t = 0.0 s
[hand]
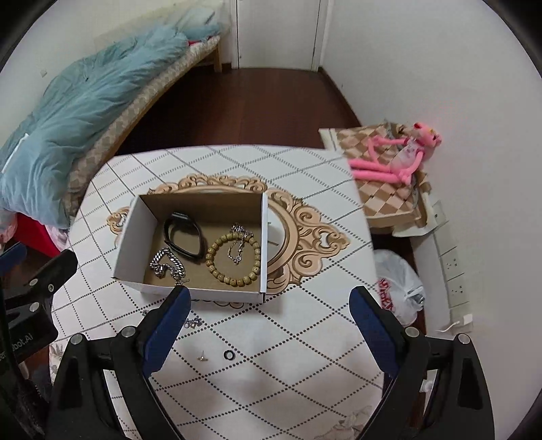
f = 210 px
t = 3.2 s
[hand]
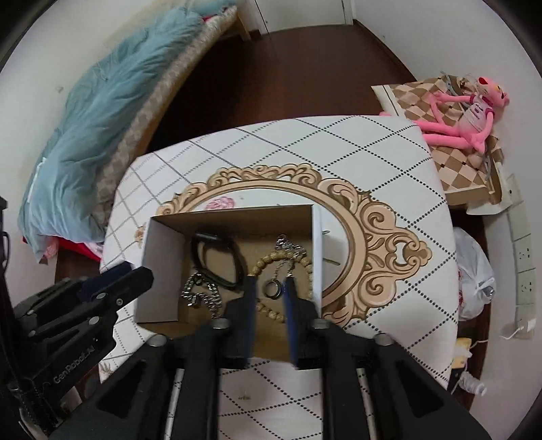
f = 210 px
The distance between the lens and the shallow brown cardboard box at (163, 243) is 9 inches.
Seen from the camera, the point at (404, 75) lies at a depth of 30 inches.
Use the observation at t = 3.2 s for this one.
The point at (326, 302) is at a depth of 8 inches.
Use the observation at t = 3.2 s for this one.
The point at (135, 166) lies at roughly 14 inches from the camera.
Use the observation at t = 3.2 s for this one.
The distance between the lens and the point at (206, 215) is 7 inches.
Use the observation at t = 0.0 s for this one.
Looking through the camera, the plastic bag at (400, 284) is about 21 inches away.
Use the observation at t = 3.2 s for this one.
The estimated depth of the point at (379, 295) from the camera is 7 inches.
